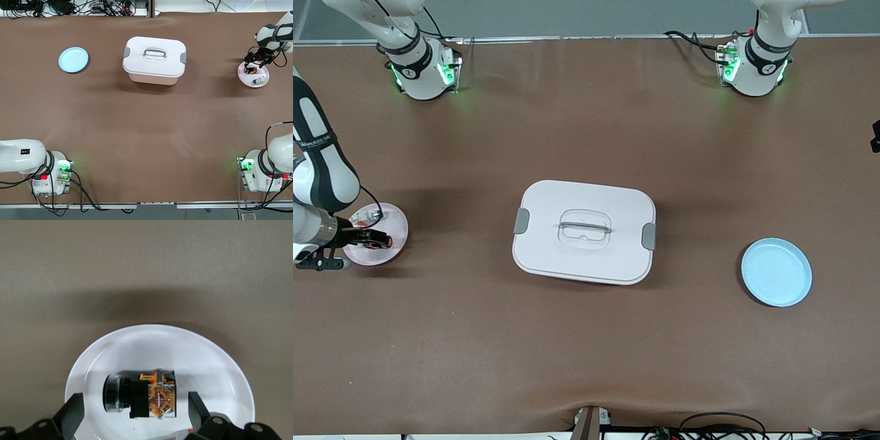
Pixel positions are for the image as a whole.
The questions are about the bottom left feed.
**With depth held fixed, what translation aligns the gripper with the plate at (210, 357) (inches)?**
Move the gripper 2.7 inches to the right and 1.3 inches up.

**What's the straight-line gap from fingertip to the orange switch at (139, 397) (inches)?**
approx 0.3 inches

